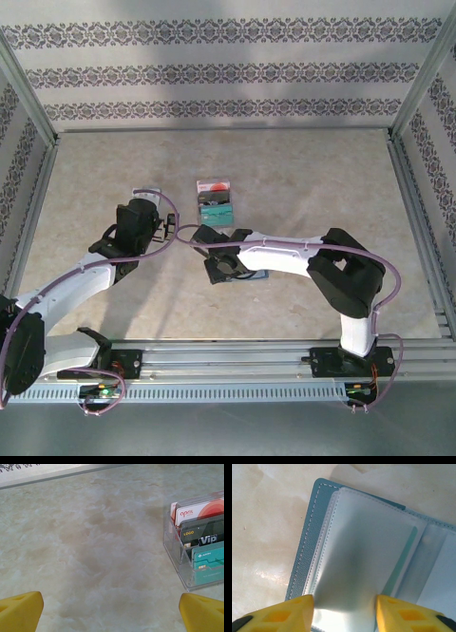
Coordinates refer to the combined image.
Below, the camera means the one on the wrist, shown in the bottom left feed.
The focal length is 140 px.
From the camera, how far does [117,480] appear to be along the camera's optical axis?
0.388m

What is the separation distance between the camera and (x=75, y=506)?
35.2cm

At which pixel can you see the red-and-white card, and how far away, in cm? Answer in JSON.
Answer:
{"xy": [203, 509], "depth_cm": 20.6}

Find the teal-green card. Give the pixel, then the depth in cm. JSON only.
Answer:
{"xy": [210, 565], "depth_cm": 20.2}

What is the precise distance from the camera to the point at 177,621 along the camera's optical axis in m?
0.199

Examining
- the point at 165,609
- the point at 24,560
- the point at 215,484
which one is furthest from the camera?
the point at 215,484

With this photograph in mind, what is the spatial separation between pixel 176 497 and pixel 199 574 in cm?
20.7

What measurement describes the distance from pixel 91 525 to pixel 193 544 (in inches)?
8.02

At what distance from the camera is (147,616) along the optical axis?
0.677 feet

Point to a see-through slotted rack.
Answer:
(175,558)

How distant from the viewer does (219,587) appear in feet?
0.703

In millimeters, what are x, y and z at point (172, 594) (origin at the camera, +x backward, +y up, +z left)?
(-218, -73, -100)

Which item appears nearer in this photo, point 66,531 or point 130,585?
point 130,585

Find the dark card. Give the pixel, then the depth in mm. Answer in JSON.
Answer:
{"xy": [204, 530], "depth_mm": 204}

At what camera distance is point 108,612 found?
21.7 cm

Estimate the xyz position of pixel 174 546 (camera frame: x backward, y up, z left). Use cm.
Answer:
(-22.3, 0.5, -10.5)

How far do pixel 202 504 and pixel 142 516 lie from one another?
0.404 feet

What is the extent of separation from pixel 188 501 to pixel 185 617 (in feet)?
0.594

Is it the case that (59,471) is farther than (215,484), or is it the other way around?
(59,471)

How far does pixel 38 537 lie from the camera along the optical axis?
315 mm

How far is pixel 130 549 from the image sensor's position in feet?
0.882
